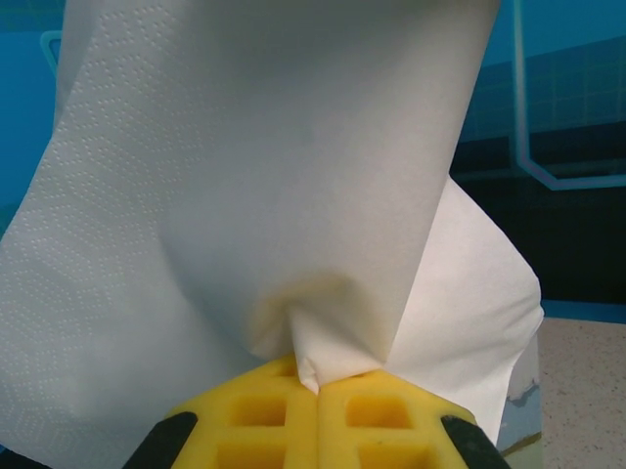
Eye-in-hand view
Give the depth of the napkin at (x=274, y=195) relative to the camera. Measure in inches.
Around 3.3 inches.

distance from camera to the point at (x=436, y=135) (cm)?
Close to 8.6 centimeters.

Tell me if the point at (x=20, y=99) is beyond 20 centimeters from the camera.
yes

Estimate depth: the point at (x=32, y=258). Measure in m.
0.086 meters from the camera.

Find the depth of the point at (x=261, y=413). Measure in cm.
The point at (x=261, y=413) sits about 7.1 centimeters away.

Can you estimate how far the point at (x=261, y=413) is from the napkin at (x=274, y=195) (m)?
The distance is about 0.044 meters.

